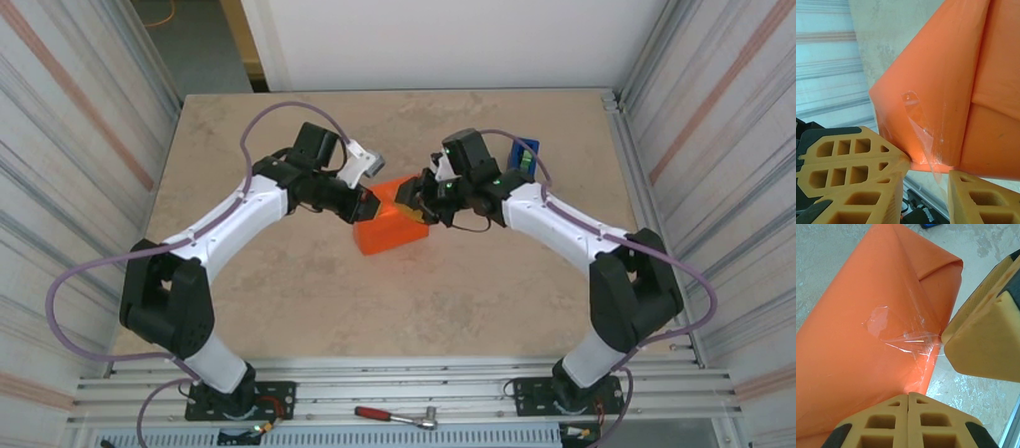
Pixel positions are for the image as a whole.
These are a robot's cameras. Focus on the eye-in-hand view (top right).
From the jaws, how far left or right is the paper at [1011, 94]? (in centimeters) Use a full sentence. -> The horizontal offset in the image from the tool tip to the paper at [1011, 94] is 2.4 centimeters to the right.
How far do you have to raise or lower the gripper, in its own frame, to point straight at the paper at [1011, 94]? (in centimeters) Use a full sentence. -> Seen from the wrist camera, the paper at [1011, 94] sits off the gripper axis vertically, at 5.4 centimeters up.
